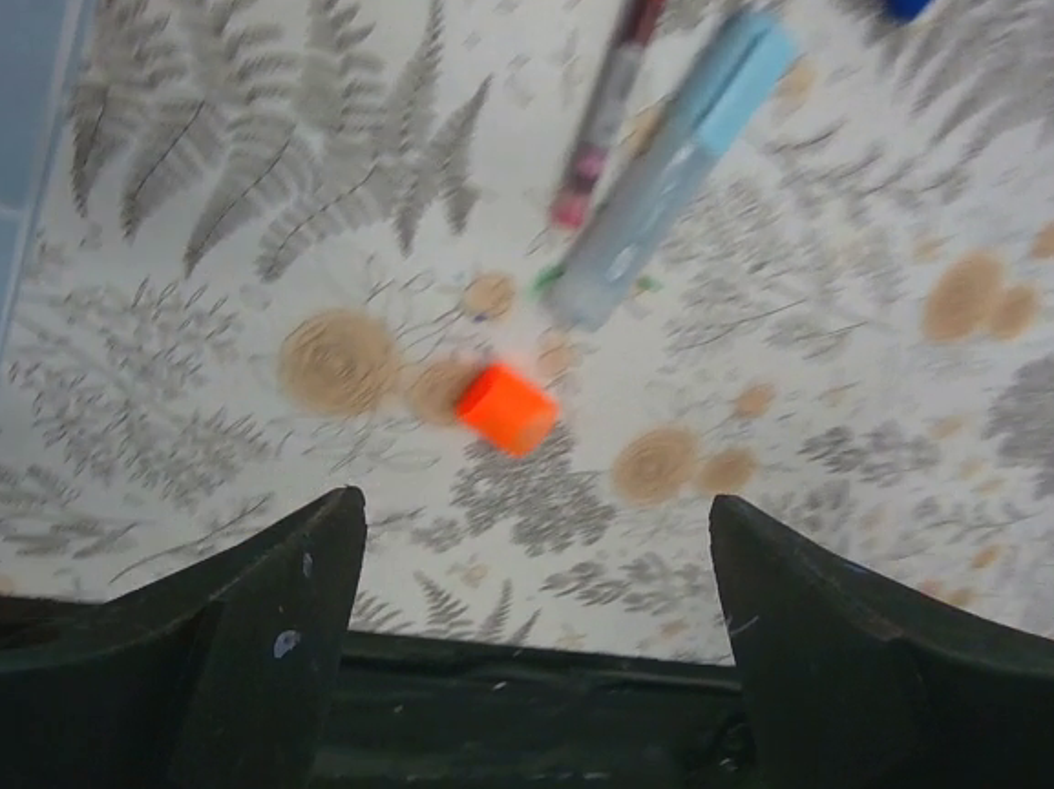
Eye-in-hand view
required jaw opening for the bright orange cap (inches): 1.3
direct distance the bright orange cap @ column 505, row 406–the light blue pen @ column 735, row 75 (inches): 5.3
